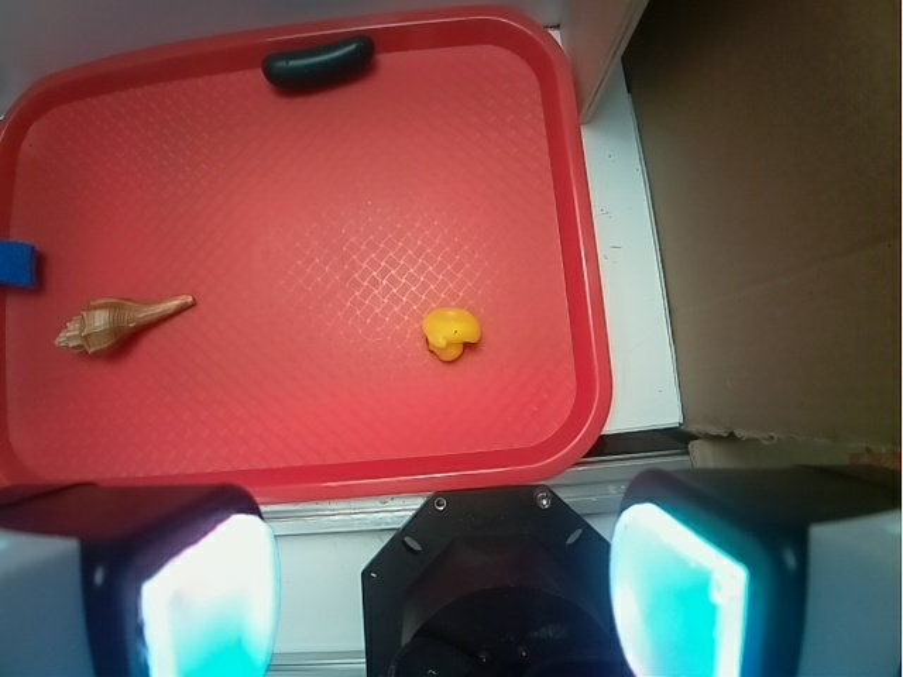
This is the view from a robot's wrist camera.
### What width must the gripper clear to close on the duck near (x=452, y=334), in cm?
Roughly 3.4 cm.

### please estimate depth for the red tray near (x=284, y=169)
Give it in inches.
Maybe 12.1 in.

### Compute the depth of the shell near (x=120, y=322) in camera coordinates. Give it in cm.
28.6 cm, roughly.

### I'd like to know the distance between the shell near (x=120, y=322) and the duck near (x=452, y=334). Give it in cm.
It's about 20.9 cm.

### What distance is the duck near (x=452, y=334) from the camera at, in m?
Somewhere near 0.281 m.

